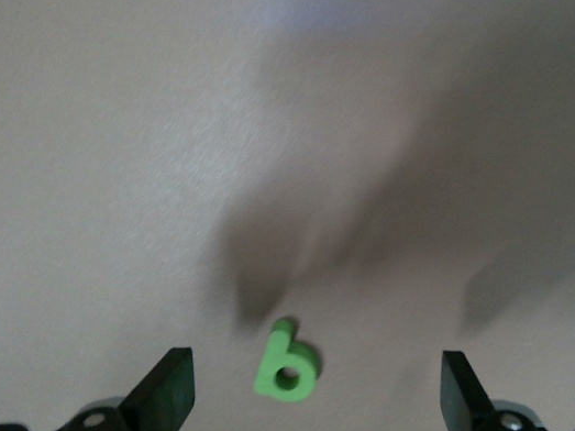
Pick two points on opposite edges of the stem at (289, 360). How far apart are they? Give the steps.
Actual size ≈ 2.5 cm
Edge pixels: (264, 352), (320, 371)
Apparent size = √((320 - 264)² + (371 - 352)²) = 59 px
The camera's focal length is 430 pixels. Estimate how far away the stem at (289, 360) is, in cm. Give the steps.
Depth = focal length · actual size / apparent size = 430 · 2.5 / 59 = 18.2 cm
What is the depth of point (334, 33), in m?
0.146
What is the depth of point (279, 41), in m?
0.147
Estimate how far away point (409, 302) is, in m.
0.173
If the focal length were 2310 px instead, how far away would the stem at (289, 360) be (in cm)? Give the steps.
Depth = focal length · actual size / apparent size = 2310 · 2.5 / 59 = 97.9 cm
